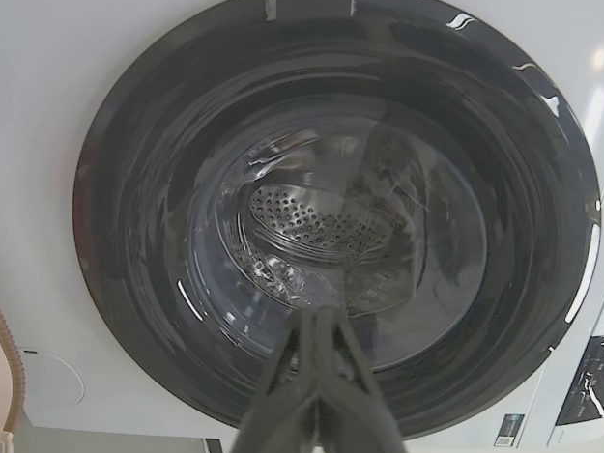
**Question:** 30 cm — is point (x=77, y=186) closer than that to the camera?
A. No
B. Yes
**Answer:** A.

**Question:** 73 cm — is point (x=22, y=233) closer than that to the camera?
A. Yes
B. No
**Answer:** A.

**Question:** 20 cm — is point (x=459, y=284) closer than that to the camera?
A. Yes
B. No
**Answer:** B.

**Question:** 20 cm — is point (x=369, y=29) closer than that to the camera?
A. Yes
B. No
**Answer:** B.

**Question:** 90 cm — is point (x=227, y=207) closer than that to the camera?
A. Yes
B. No
**Answer:** A.

**Question:** 100 cm — is point (x=226, y=266) closer than that to the camera?
A. Yes
B. No
**Answer:** A.

